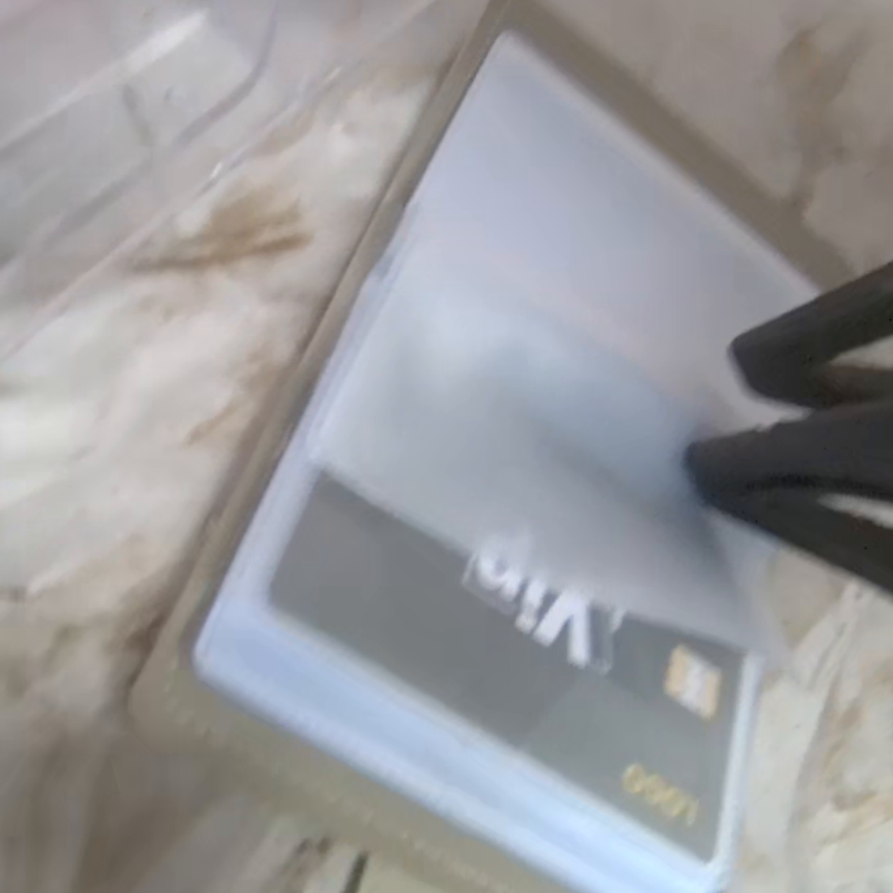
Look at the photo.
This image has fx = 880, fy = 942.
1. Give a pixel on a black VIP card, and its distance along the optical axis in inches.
(x=505, y=643), 6 inches
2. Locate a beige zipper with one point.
I can't tell, because I don't see any beige zipper.
